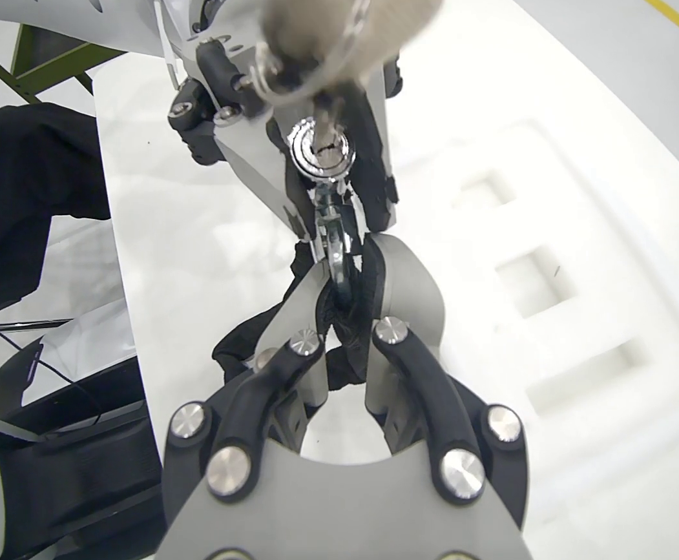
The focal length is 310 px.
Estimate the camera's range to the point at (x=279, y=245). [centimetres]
33.0
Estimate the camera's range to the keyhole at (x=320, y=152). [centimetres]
10.2
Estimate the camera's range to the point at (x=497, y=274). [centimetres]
26.1
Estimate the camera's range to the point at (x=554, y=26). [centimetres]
115.4
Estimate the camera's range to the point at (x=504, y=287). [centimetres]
25.8
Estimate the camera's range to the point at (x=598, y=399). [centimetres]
22.0
